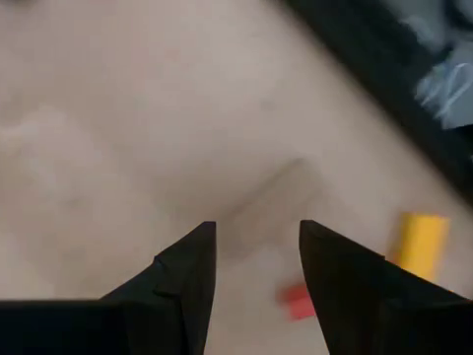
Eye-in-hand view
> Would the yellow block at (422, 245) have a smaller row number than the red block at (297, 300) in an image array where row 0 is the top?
yes
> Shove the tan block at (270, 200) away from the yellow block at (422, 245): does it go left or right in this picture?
left
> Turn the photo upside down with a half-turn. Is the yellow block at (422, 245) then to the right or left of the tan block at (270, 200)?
left
